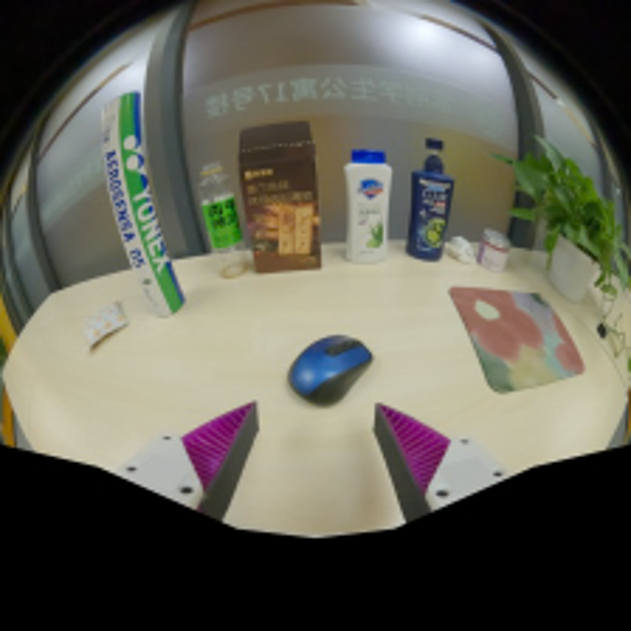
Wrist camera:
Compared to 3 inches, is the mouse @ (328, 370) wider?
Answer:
No
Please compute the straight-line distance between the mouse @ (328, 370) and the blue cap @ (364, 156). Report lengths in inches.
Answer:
12.6 inches
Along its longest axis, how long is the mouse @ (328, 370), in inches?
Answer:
3.1 inches
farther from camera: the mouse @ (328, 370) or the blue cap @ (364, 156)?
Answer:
The blue cap
